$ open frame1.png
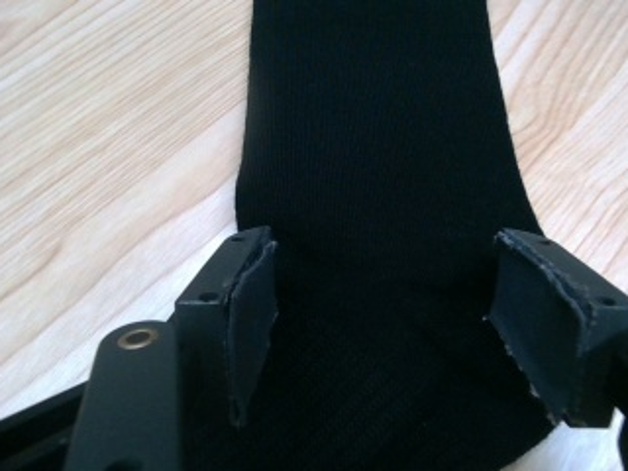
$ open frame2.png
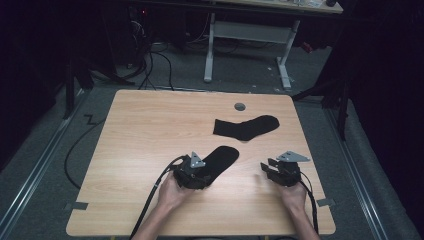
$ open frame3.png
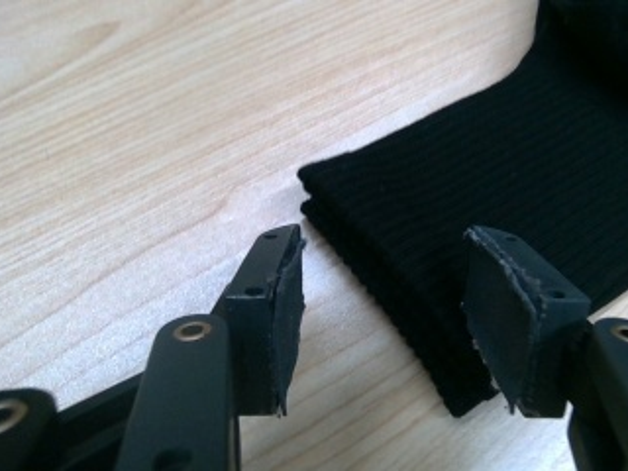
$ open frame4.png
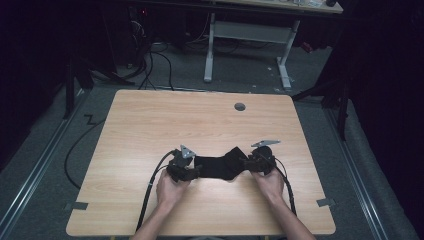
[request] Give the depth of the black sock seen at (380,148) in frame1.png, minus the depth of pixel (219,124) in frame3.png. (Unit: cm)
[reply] -3.4
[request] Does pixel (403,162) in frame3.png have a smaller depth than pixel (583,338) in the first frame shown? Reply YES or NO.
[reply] NO
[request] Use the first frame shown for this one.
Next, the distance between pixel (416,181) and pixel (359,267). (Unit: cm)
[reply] 2.8
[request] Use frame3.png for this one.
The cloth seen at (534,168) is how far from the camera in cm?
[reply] 12.2
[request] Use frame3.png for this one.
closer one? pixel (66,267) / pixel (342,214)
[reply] pixel (342,214)
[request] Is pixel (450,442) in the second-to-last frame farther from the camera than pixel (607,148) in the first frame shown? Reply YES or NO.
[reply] NO
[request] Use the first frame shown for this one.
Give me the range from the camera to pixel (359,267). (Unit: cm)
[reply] 9.9
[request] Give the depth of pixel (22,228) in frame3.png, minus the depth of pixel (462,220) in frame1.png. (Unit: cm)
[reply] 3.1
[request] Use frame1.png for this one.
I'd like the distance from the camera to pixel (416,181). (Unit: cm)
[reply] 10.7
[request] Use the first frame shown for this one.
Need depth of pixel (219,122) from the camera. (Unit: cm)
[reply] 13.8
